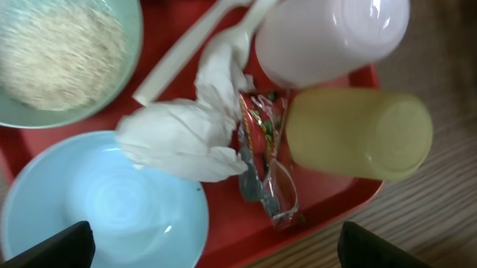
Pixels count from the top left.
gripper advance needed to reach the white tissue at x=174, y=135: 6.7 cm
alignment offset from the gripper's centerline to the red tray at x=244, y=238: 2.4 cm right / 11.2 cm down
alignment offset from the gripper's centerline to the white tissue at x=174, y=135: 2.4 cm left / 0.8 cm up
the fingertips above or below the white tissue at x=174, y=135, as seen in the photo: below
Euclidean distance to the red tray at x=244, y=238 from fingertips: 15.6 cm
